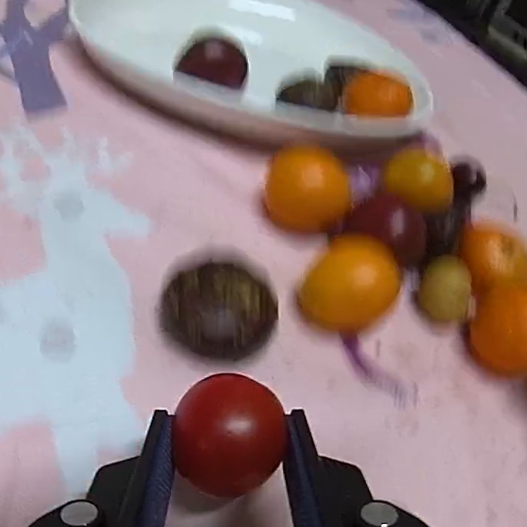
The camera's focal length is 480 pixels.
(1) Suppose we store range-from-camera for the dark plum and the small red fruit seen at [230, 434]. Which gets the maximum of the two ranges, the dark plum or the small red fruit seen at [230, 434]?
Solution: the dark plum
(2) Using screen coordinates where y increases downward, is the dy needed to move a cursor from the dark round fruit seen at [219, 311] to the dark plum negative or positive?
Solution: negative
